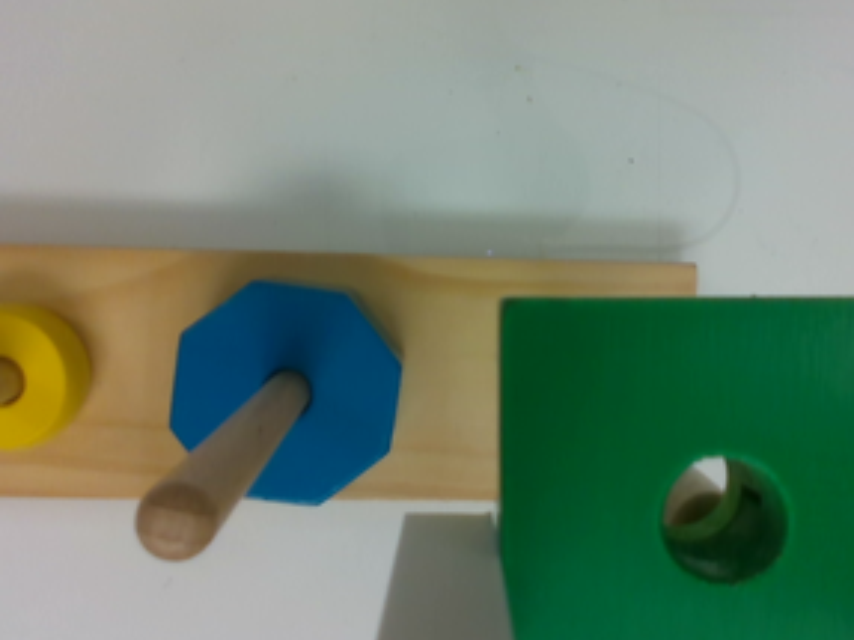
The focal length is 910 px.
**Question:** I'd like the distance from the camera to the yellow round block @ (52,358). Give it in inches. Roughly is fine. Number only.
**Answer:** 12

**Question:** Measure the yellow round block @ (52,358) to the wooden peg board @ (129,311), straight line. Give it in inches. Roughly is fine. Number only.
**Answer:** 1

